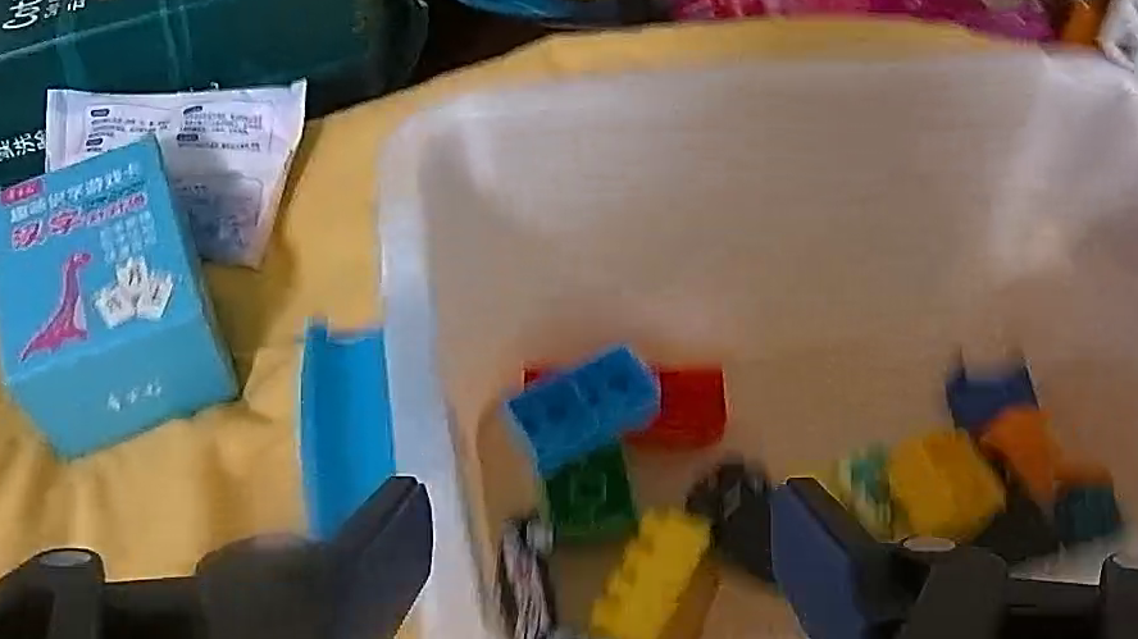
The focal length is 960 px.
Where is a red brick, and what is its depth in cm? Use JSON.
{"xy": [687, 405], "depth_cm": 34.6}
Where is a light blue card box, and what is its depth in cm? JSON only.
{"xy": [108, 307], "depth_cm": 31.0}
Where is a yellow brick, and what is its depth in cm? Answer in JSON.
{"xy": [652, 585], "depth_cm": 29.7}
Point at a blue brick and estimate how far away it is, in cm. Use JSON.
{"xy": [583, 405], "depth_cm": 32.0}
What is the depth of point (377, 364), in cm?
25.7
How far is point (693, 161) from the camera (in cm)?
30.3
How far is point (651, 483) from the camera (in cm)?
33.8
